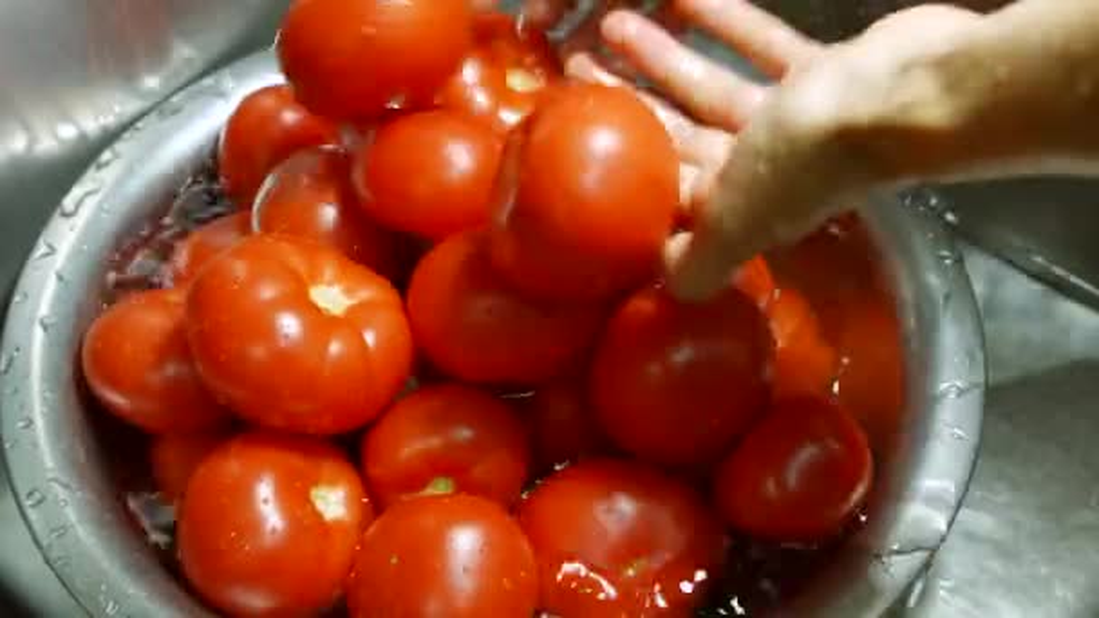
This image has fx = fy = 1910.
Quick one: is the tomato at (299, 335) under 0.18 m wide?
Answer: Yes.
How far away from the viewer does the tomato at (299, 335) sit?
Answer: I'd say 59 cm.
